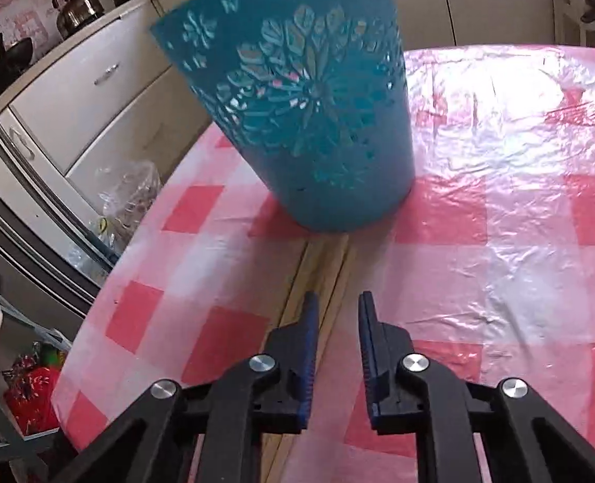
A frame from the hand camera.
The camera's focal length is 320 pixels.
in the picture how much farther away the point at [435, 225] is than the point at [311, 41]
Roughly is fine.
3 inches
Please tell me the depth of the point at [312, 183] as seen from the camera. Roughly is fine.
7 inches
Which sits further from the lens, the point at [569, 9] or the point at [563, 180]?
the point at [569, 9]
What's the depth of the point at [575, 134] in this frame? Roughly is fine.
6 inches
camera to the point at [326, 301] distance pls
Roughly is fine.
7 inches
How far does the point at [563, 180] sit from the point at [311, 41]? Roughly is fine.
7 inches
